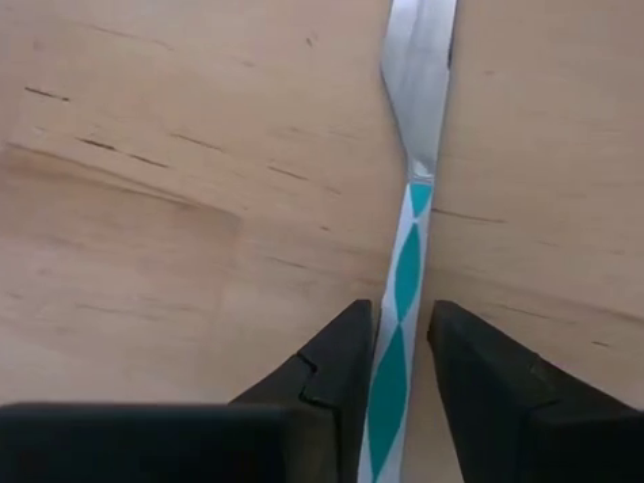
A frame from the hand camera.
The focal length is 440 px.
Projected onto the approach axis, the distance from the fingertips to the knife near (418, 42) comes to 3 cm.
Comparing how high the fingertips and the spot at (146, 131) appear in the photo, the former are lower.
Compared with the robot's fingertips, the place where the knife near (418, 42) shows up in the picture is higher.
